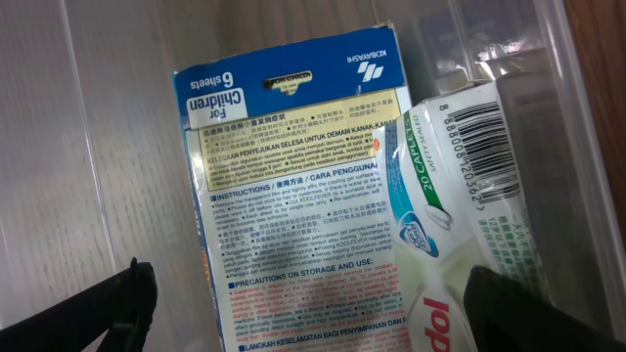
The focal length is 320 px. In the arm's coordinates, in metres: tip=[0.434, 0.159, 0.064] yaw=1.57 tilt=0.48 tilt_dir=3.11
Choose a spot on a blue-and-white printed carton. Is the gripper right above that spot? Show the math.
Blue-and-white printed carton: at (283, 215)
Where the gripper would land: (308, 261)
Offset right in the image ≈ -0.011 m
Offset up in the image ≈ 0.020 m
Image right, in the arm's axes = (cos(yaw), sin(yaw)) = (cos(1.57), sin(1.57)) = (0.001, 1.000)
Image up, in the arm's axes = (-sin(yaw), cos(yaw)) = (-1.000, 0.001)
Move = offset right * image right + offset up * image up = -0.011 * (0.001, 1.000) + 0.020 * (-1.000, 0.001) = (-0.020, -0.011) m
Goal = tip + move = (0.434, 0.159) + (-0.020, -0.011) = (0.414, 0.148) m
Length of the move = sqrt((-0.020)^2 + (-0.011)^2) = 0.023 m
Lined up (within 0.02 m)? 0.023 >= 0.02, so no
